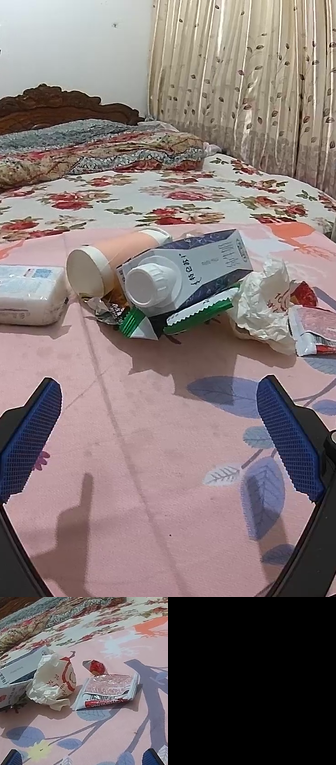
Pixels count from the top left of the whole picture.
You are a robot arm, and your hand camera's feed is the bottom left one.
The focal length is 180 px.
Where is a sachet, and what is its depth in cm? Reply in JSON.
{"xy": [108, 692], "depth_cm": 23.7}
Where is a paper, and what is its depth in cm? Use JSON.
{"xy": [54, 683], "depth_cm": 25.4}
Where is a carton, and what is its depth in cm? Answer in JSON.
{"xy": [12, 686], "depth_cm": 24.6}
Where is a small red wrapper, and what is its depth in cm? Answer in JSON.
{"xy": [97, 666], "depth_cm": 26.9}
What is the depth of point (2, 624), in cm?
172.3
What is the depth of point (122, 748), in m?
0.17
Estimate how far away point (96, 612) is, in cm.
132.3
